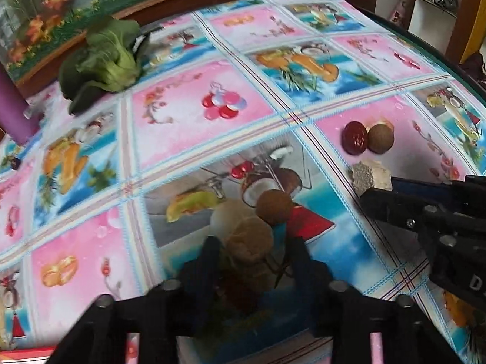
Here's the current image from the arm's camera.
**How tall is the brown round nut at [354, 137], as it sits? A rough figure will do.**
16 mm

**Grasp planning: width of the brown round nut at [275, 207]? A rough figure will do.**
20 mm

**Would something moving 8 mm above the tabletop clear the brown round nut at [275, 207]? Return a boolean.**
false

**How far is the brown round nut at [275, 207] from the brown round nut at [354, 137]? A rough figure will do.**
82 mm

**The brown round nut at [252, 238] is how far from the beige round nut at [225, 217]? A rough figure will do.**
29 mm

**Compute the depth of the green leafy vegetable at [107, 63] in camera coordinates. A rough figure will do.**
192 mm

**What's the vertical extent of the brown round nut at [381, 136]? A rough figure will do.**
19 mm

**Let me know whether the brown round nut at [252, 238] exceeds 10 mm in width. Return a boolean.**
true

